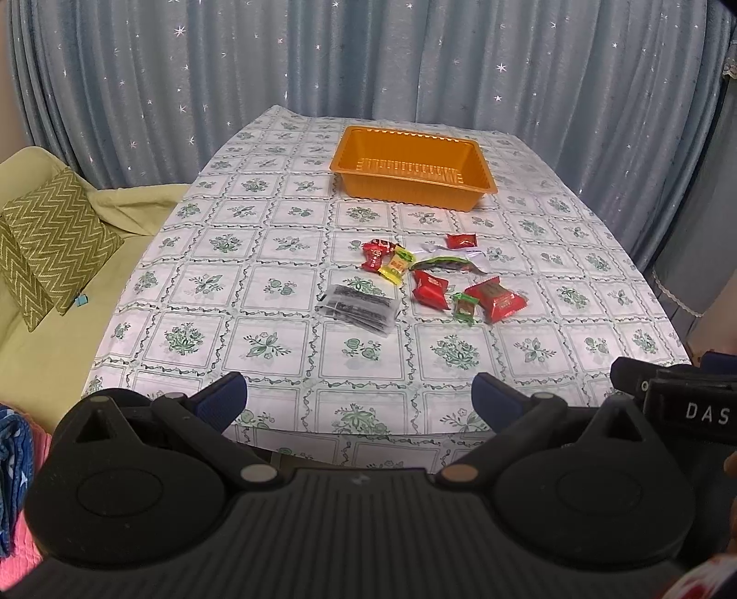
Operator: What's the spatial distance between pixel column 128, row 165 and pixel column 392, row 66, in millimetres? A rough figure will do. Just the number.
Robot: 986
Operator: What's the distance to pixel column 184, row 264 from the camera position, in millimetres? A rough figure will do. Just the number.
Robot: 439
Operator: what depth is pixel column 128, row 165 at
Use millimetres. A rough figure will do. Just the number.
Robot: 1008
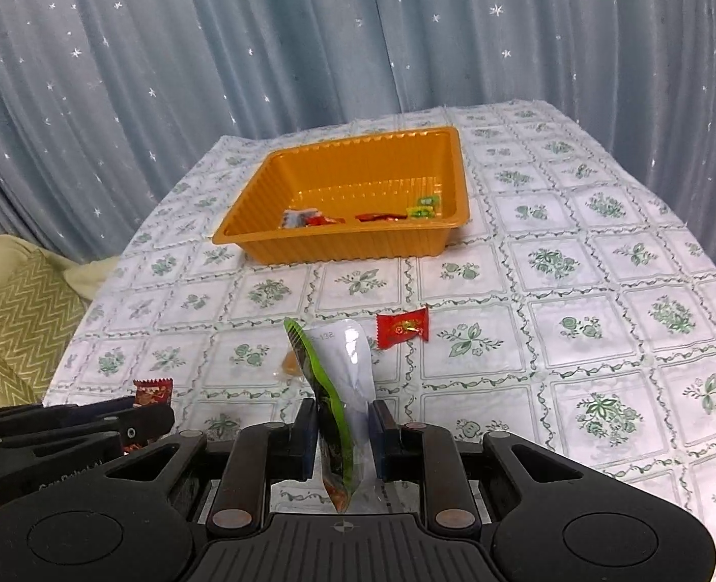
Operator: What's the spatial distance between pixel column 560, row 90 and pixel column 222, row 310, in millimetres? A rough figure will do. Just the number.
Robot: 882
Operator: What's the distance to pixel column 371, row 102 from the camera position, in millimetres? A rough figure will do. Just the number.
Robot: 768
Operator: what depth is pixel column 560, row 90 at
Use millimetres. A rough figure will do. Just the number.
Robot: 734
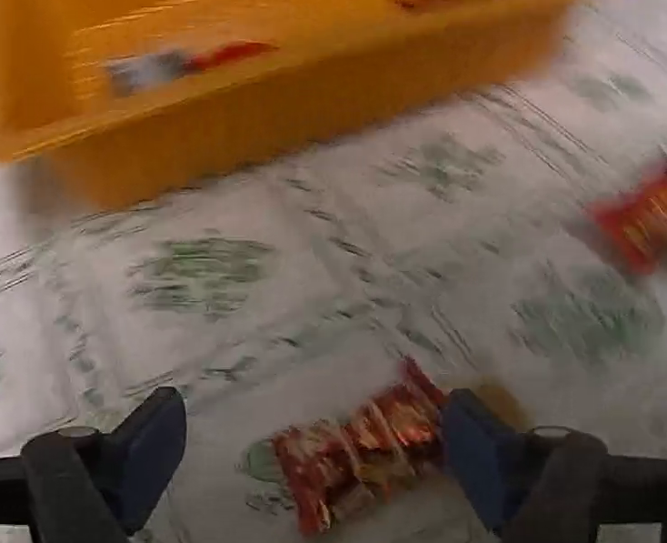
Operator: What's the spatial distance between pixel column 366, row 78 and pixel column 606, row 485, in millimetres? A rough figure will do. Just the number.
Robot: 199
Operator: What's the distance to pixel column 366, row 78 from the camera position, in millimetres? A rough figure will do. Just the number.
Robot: 253
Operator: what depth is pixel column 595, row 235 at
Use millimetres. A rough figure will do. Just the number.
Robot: 235
